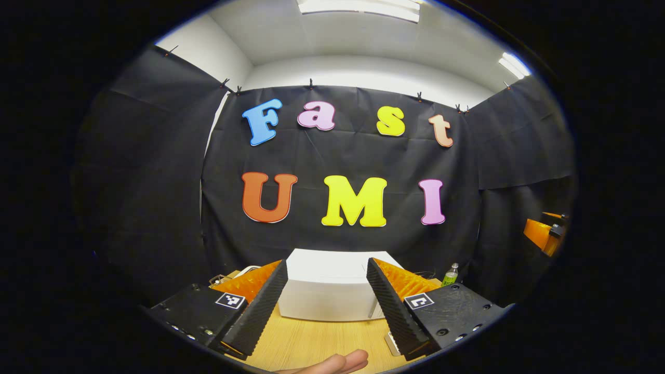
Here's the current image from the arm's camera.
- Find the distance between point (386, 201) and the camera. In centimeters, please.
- Looks like 82 centimeters.
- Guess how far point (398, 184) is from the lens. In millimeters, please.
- 832 millimeters from the camera.
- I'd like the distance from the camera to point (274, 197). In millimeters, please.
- I'd say 807 millimeters.
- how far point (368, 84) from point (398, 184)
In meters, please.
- roughly 0.83 meters
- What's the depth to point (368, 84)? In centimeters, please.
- The camera is 94 centimeters from point (368, 84).
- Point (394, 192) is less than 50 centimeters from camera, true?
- No
